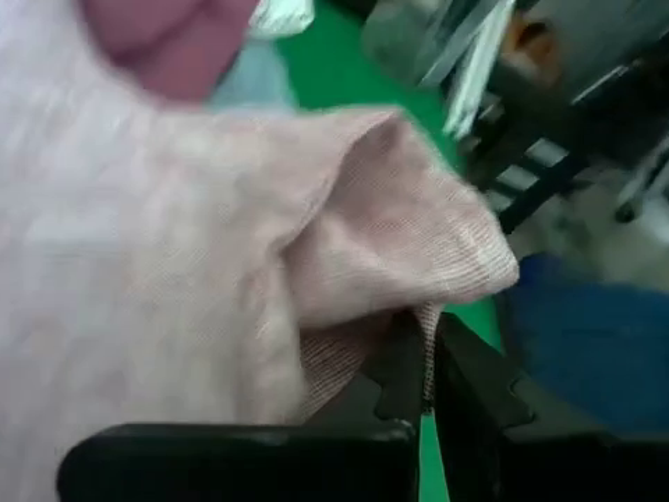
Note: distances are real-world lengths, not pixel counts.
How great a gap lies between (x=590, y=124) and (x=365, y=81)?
1.012ft

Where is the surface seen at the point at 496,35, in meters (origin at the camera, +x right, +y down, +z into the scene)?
(0.138, -0.183, 0.372)

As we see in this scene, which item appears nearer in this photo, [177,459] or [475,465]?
[177,459]

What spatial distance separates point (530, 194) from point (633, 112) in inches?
5.69

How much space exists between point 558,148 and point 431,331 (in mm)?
488

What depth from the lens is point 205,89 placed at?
0.19 metres

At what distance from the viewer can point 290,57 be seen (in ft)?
1.04

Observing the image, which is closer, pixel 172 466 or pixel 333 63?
pixel 172 466

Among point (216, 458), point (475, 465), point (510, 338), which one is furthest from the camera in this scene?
point (510, 338)

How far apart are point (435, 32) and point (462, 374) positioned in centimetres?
35.1

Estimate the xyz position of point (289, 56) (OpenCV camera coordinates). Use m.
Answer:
(-0.031, -0.135, 0.318)

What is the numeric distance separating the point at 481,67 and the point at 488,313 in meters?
0.23

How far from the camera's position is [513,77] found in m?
0.48

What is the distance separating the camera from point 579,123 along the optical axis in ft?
1.60

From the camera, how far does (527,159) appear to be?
0.51m

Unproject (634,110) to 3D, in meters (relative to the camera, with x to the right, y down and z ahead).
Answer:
(0.345, -0.161, 0.490)

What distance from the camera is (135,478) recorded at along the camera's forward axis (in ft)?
0.12

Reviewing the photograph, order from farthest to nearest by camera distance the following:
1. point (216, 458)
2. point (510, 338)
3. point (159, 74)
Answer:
point (510, 338) → point (159, 74) → point (216, 458)

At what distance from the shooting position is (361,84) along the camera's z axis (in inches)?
13.48

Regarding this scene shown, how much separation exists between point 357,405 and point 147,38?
0.544ft

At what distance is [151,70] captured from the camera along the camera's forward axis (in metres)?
0.17

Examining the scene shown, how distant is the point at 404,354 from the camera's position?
79 mm

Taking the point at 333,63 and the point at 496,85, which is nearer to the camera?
the point at 333,63
